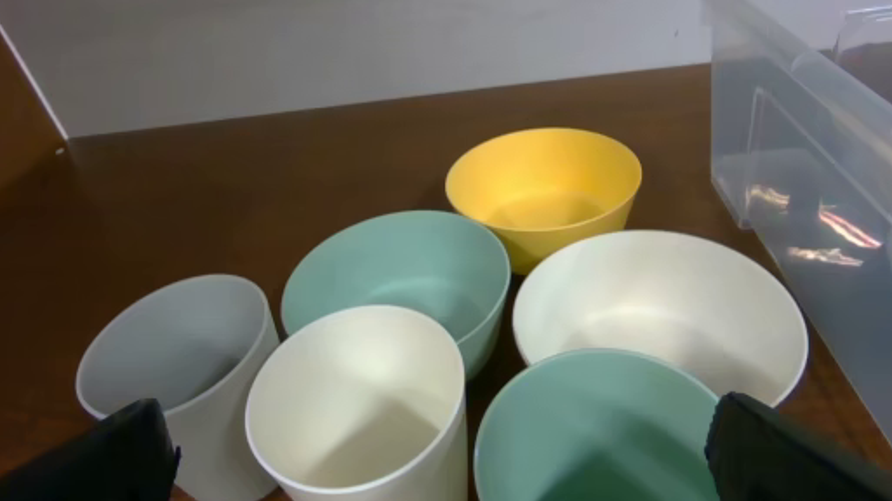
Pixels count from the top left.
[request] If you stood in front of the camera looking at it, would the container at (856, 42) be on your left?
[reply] Yes
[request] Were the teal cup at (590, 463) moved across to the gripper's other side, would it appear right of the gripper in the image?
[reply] No
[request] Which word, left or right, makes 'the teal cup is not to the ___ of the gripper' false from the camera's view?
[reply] Right
